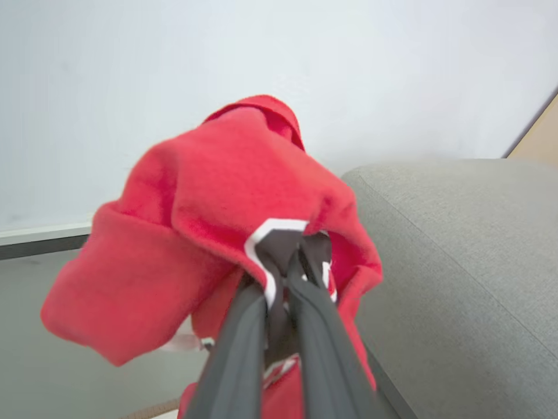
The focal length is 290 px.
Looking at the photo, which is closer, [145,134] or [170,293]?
[170,293]

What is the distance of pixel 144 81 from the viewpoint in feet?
1.566

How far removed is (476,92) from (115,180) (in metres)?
1.127

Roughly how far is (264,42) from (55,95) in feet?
1.198

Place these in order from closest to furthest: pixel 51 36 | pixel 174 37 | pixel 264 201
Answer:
1. pixel 264 201
2. pixel 51 36
3. pixel 174 37

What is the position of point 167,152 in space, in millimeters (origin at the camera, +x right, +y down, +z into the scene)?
(-36, -18, 90)

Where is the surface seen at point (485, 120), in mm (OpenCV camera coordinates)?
(819, -353, 1129)

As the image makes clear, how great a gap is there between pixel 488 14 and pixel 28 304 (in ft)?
4.160

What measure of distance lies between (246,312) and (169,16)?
517mm

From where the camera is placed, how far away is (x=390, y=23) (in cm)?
64.0

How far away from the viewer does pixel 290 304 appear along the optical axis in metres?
0.079

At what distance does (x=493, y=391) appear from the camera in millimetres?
338

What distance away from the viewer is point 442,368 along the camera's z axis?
388 millimetres

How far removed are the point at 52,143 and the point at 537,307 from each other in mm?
762

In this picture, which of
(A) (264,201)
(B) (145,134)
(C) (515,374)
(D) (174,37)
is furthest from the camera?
(B) (145,134)

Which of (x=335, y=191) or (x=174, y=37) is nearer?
(x=335, y=191)

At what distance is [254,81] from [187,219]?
0.558 m

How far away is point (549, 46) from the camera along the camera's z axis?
3.270 feet

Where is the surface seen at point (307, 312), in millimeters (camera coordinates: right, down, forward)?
(7, 27, 72)

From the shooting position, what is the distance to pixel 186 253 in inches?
3.43

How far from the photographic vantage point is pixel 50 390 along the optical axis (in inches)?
15.92

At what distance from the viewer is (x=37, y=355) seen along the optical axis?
0.434 m
